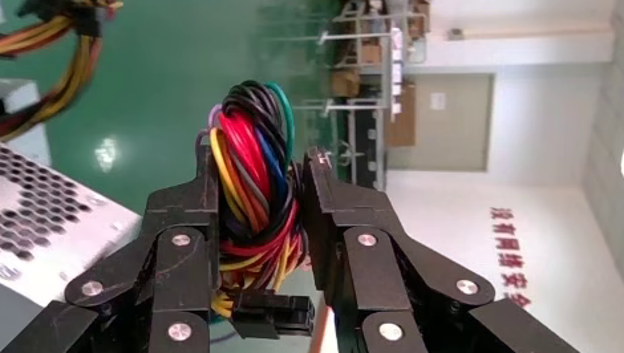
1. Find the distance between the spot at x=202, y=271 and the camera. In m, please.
0.107 metres
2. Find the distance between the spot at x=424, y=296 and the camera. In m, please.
0.113 metres
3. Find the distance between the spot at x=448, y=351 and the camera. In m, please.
0.111 metres
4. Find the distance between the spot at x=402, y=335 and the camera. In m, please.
0.095 metres
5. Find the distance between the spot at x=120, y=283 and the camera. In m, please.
0.104 metres
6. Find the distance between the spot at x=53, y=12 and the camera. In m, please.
0.303 metres
